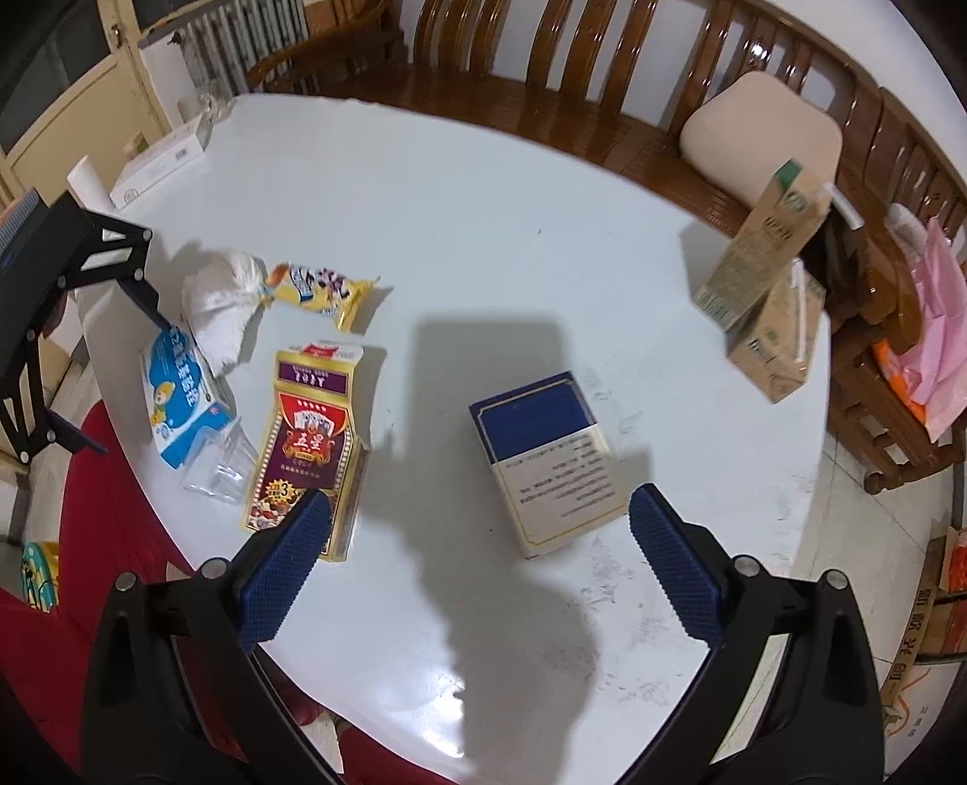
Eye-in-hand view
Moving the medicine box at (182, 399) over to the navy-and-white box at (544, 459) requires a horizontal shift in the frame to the right.
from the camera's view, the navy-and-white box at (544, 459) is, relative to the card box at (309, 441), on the right.
